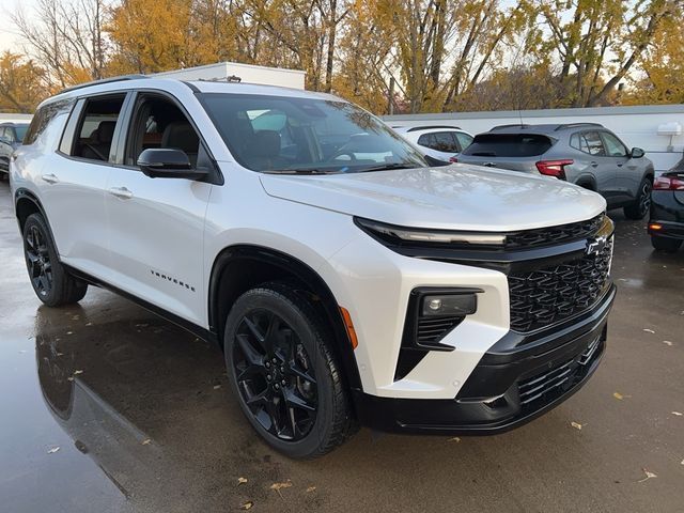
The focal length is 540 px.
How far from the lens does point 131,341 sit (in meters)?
4.34

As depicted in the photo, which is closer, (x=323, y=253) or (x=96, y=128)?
(x=323, y=253)

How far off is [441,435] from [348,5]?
22.1 meters

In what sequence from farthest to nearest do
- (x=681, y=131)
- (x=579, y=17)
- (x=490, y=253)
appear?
(x=579, y=17) → (x=681, y=131) → (x=490, y=253)

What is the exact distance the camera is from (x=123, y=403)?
336cm

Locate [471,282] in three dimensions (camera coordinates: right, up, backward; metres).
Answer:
(0.51, -0.10, -2.12)

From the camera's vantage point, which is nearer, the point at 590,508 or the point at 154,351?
the point at 590,508

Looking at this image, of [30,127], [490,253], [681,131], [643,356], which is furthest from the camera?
[681,131]

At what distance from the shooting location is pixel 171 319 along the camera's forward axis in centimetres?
342

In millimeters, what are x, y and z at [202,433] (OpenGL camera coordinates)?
(-777, -986, -3035)

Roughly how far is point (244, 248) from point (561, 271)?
1.48 m

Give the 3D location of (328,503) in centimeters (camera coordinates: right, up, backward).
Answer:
(-6, -113, -248)

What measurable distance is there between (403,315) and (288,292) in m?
0.64

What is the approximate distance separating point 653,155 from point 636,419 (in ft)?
39.6

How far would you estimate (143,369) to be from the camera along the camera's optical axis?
3.83m

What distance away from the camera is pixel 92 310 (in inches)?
199

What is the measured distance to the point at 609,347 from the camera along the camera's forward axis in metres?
4.20

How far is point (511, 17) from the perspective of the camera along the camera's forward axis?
65.5 ft

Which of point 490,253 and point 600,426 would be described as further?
point 600,426

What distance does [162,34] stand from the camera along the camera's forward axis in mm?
21812

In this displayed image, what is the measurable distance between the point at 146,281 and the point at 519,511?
251cm

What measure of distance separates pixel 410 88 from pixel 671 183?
15.8 meters

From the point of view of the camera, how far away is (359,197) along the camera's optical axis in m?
2.35
